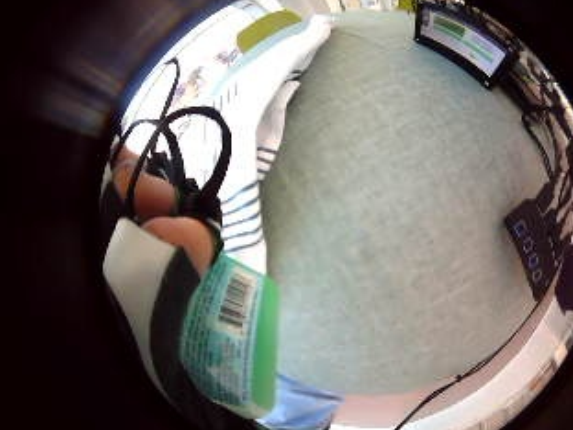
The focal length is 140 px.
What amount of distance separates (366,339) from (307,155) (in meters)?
0.233

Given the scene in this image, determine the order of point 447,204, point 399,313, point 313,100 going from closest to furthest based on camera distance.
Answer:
point 447,204 → point 399,313 → point 313,100

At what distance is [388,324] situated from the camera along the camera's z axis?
0.318 ft

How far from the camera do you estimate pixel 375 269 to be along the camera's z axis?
108mm

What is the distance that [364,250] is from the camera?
0.114 meters

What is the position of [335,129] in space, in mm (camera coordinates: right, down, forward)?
(46, -91, 125)

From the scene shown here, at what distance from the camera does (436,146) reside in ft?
0.218

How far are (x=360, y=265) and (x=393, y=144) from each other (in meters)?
0.121

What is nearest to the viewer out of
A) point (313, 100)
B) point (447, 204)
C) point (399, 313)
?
point (447, 204)

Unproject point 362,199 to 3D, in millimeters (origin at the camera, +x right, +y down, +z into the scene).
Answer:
(68, -15, 113)

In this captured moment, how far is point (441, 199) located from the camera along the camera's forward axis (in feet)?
0.225

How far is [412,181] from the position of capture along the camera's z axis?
0.085 meters

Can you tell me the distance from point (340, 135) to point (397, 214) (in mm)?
96

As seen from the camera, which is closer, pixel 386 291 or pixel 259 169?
pixel 386 291

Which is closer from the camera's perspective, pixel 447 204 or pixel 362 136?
pixel 447 204

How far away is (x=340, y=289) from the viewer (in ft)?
0.428

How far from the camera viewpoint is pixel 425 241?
8.0 centimetres

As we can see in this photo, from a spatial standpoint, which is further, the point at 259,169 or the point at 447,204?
the point at 259,169

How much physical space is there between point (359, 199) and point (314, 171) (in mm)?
54

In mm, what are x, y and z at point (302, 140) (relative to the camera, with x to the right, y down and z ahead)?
(15, -86, 150)

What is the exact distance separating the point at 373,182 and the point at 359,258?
0.074m

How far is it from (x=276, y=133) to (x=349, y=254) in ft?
0.533

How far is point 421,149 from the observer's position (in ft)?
0.250
